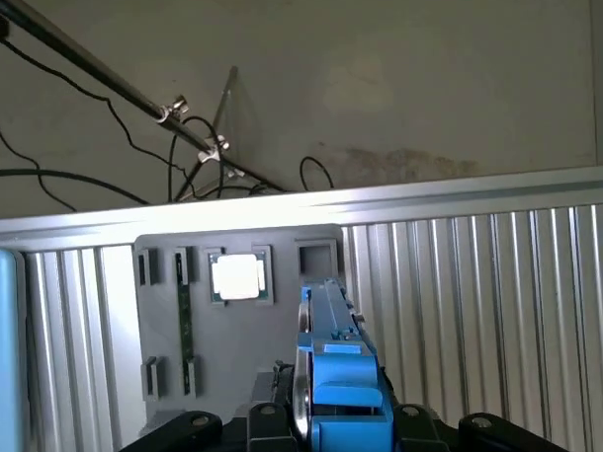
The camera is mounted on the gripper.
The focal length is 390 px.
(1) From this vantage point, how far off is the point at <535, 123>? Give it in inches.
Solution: Roughly 48.6 in.
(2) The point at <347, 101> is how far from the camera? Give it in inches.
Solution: Looks like 49.0 in.
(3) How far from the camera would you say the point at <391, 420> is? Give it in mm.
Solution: Close to 93 mm.
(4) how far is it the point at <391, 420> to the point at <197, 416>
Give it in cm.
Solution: Approximately 4.8 cm.
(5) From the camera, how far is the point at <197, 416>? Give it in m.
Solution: Around 0.096 m.
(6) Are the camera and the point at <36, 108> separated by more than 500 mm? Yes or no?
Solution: Yes.
